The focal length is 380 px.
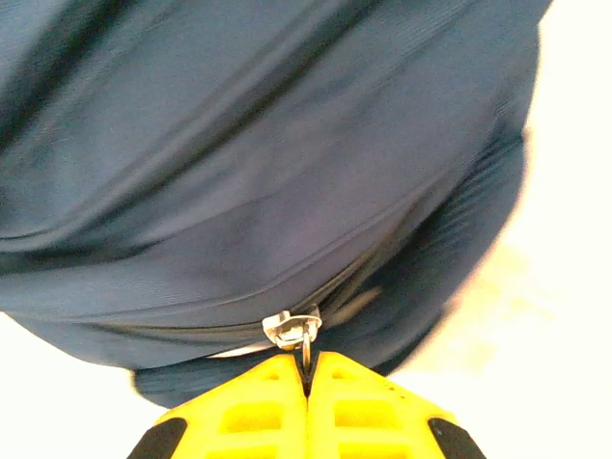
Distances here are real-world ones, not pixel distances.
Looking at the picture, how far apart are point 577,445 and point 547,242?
0.080 metres

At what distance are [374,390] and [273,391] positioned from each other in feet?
0.063

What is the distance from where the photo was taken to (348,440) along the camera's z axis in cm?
5.8

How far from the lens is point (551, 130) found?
168 mm

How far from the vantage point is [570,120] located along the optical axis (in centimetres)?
16.8

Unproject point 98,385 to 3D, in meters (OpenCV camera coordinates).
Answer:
(-0.099, 0.074, 0.179)

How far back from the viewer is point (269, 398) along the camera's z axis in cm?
7.0

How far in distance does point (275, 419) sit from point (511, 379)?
125 millimetres

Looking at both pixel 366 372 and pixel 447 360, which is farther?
pixel 447 360

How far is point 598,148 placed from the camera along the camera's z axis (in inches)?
6.45

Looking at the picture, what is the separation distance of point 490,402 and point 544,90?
140mm

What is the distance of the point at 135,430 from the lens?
0.172m

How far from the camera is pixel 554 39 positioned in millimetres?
176

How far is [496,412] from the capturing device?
0.498 feet

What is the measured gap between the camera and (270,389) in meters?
0.073

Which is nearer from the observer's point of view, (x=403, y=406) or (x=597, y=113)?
(x=403, y=406)

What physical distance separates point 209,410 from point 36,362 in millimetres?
171

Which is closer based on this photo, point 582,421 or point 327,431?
point 327,431

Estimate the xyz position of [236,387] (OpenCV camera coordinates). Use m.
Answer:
(-0.014, 0.031, 0.074)

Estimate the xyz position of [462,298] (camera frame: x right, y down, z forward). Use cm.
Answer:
(6.7, 3.0, 16.2)
